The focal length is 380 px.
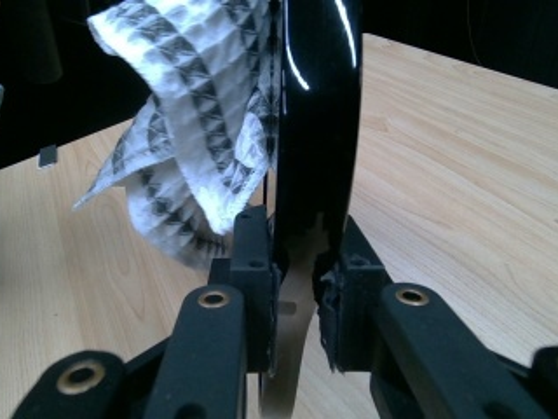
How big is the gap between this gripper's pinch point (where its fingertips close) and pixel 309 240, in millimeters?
35

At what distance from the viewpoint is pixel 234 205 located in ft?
0.510

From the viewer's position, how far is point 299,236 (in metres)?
0.078

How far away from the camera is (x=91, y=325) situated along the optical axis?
264 millimetres

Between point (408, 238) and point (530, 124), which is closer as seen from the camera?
point (408, 238)

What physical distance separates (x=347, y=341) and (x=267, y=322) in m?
0.018

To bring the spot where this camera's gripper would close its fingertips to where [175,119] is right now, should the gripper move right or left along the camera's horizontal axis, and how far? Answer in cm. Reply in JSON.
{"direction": "left", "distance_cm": 4.4}

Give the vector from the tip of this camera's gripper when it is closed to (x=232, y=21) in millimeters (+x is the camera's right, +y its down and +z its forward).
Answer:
(-20, -76, 27)

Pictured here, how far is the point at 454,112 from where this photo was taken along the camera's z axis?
414mm

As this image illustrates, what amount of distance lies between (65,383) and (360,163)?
0.339 metres

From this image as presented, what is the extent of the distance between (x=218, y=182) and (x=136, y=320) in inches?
6.15

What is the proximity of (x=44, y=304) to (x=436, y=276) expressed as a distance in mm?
290

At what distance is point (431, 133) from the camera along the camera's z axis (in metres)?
0.390

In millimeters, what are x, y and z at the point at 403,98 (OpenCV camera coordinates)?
(144, -129, 449)

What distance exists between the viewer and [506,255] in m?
0.270

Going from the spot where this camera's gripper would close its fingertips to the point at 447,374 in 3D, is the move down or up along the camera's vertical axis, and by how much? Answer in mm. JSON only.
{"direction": "down", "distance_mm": 16}

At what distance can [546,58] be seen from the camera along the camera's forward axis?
53.84 inches

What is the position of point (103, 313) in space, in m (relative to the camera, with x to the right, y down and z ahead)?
(-0.129, 0.076, 0.271)

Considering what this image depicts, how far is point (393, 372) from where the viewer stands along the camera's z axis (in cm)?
7.2

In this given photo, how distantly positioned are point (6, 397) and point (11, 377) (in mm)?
13

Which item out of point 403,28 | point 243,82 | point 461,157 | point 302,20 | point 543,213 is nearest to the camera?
point 302,20

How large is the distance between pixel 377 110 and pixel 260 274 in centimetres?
39.8

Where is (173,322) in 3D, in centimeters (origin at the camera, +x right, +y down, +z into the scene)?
(-7.3, 7.8, 25.9)

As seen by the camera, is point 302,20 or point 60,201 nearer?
point 302,20

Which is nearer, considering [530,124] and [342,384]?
[342,384]

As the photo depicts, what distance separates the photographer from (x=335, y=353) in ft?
0.274

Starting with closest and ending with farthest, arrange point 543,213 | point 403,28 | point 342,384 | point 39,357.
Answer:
1. point 342,384
2. point 39,357
3. point 543,213
4. point 403,28
